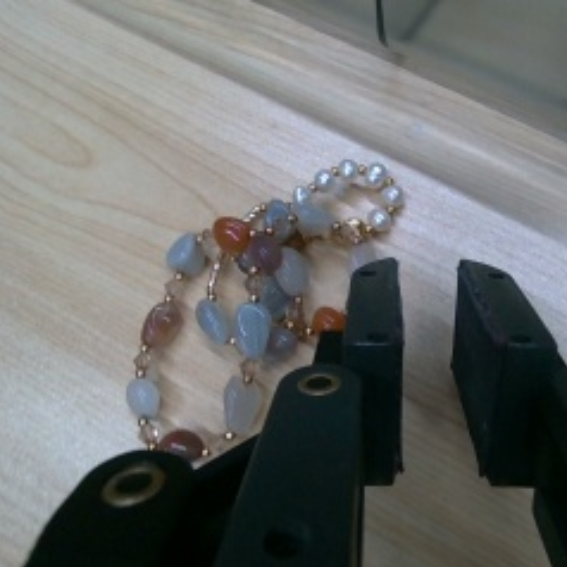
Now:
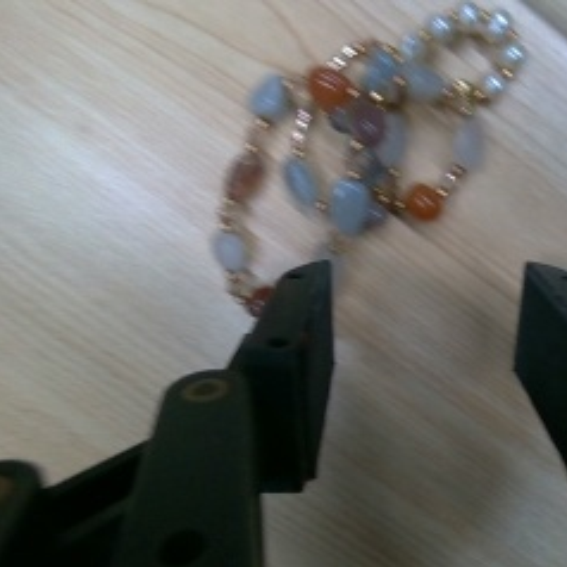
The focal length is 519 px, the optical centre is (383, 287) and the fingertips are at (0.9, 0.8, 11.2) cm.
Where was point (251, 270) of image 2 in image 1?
[166, 416]
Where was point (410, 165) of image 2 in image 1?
[315, 296]
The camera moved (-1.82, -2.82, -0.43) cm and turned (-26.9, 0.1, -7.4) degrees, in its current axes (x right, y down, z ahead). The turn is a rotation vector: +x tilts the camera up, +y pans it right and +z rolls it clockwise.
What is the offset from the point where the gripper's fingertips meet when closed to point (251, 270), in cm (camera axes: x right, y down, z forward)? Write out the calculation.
Same point in image 1: (166, 416)
Lens distortion: small
Corrected for the turn = (166, 416) rotated by (26.9, -0.1, 7.4) degrees = (164, 139)
Shift in y = 139 - 270 = -131 px
Pixels from centre = 139 - 287 = -148 px
Depth = (focal length * move down - pixels from centre * move ahead) / shift = (519 * (-2.82) - (-148) * (-0.43)) / (-131) = (-1463.58 - 63.64) / (-131) = -1527.22 / (-131) = 11.7 cm
Right of the camera = (x - centre x) * depth / focal length = (251 - 383) * 11.7 / 519 = -3.0 cm
Down from the camera = (y - centre y) * depth / focal length = (270 - 287) * 11.7 / 519 = -0.4 cm
Offset = (right, down, depth) - fingertips = (-3.0, -0.4, 11.7) - (0.9, 0.8, 11.2) = (-3.9, -1.2, 0.5) cm
Would closing now pinch that exact spot? maybe
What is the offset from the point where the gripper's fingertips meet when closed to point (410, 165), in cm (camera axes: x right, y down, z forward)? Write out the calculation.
Same point in image 1: (315, 296)
Lens distortion: small
Corrected for the turn = (315, 296) rotated by (26.9, -0.1, 7.4) degrees = (323, 25)
Shift in y = 25 - 165 = -140 px
Pixels from centre = 25 - 287 = -262 px
Depth = (focal length * move down - pixels from centre * move ahead) / shift = (519 * (-2.82) - (-262) * (-0.43)) / (-140) = (-1463.58 - 112.66) / (-140) = -1576.24 / (-140) = 11.3 cm
Right of the camera = (x - centre x) * depth / focal length = (410 - 383) * 11.3 / 519 = 0.6 cm
Down from the camera = (y - centre y) * depth / focal length = (165 - 287) * 11.3 / 519 = -2.7 cm
Offset = (right, down, depth) - fingertips = (0.6, -2.7, 11.3) - (0.9, 0.8, 11.2) = (-0.3, -3.5, 0.1) cm
Would closing now pinch that exact spot? no
